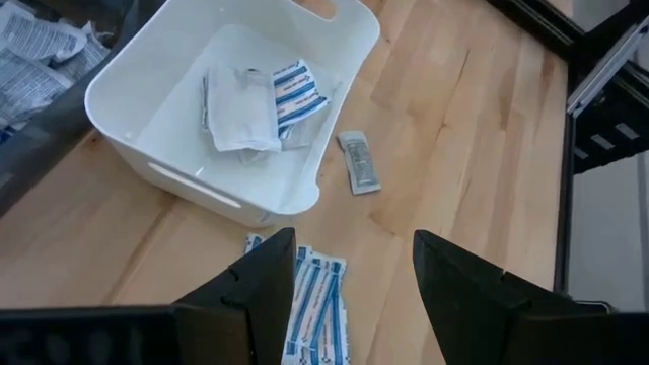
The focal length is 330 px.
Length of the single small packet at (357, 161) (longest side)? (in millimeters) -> Somewhere around 64 millimeters.
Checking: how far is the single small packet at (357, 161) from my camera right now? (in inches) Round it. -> Looks like 12 inches.
